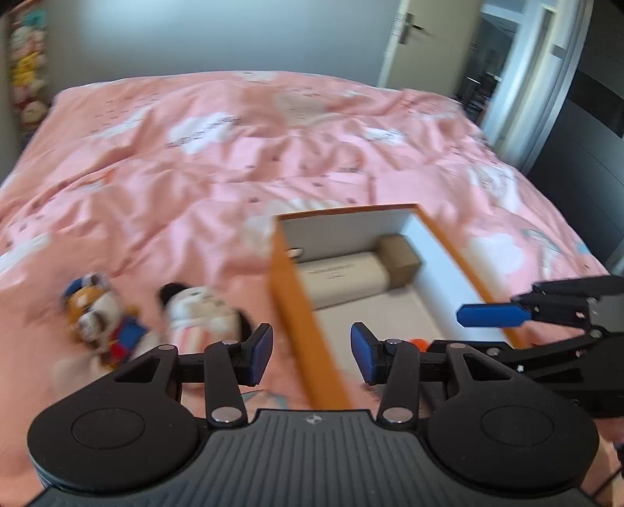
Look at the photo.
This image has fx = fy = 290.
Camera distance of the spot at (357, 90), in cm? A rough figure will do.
103 cm.
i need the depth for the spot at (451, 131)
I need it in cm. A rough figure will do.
91 cm.
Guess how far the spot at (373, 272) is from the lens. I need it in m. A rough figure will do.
0.41 m.
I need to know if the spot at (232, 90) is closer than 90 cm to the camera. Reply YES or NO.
YES.
